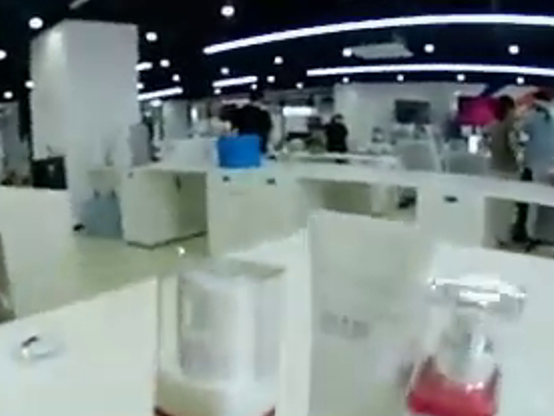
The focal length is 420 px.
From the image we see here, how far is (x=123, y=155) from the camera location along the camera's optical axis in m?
3.90

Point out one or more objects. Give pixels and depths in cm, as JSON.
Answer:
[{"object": "pink collar", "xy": [450, 384], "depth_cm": 13.8}, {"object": "white tube", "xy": [356, 334], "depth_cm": 16.7}]

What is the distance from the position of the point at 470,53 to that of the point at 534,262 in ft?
19.48

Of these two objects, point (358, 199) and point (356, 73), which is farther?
point (356, 73)

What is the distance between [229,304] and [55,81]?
15.434ft

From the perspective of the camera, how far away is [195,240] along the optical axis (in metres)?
3.88

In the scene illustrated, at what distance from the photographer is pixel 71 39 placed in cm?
390.3

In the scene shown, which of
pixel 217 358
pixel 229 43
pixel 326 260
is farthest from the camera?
pixel 229 43

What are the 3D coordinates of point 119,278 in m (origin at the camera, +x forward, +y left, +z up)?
(2.776, 1.101, -0.488)

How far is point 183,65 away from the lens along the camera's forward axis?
539.2 cm

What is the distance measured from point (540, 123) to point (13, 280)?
4.30 meters

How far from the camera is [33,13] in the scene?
379.1cm

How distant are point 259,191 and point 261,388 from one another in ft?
8.80

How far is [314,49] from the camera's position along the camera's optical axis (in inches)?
225.53

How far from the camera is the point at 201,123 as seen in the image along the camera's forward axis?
5026 mm

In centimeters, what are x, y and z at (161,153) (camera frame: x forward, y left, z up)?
(374.4, 104.7, 51.0)

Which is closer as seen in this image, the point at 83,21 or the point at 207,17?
the point at 83,21

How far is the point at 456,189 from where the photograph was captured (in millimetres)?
2144
